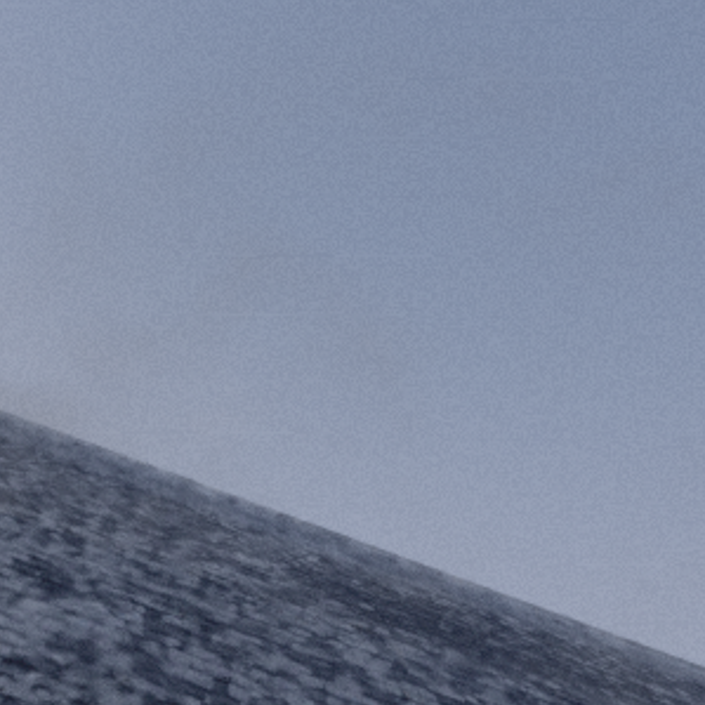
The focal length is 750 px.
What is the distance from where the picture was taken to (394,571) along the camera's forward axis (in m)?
9.26

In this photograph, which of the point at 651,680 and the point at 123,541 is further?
the point at 651,680

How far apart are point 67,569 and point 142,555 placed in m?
0.88

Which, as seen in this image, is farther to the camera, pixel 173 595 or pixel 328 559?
pixel 328 559

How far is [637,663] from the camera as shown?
31.4 feet

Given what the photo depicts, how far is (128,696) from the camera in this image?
543cm

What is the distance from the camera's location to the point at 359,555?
923 cm

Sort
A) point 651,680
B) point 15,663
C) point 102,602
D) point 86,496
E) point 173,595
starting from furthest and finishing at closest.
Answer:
point 651,680 → point 86,496 → point 173,595 → point 102,602 → point 15,663

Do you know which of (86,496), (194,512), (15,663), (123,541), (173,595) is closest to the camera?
(15,663)

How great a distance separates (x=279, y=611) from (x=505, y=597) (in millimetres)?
3298

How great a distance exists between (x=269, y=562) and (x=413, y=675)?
1753 millimetres

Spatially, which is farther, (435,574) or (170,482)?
(435,574)

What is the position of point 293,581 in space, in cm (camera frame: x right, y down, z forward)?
(-68, 217, 809)

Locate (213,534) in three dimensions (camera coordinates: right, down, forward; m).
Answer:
(-1.54, 1.83, 8.34)

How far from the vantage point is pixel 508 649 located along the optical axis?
8.62 meters

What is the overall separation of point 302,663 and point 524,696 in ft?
7.30

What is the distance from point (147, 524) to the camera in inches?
313

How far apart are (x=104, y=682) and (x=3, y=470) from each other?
124 inches

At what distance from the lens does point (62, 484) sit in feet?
26.2

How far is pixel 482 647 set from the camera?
8427mm

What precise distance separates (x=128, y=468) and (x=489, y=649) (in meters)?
4.13

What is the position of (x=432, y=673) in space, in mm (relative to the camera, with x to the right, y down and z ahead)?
(588, 2677, 7503)

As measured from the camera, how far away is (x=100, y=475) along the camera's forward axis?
8.53m
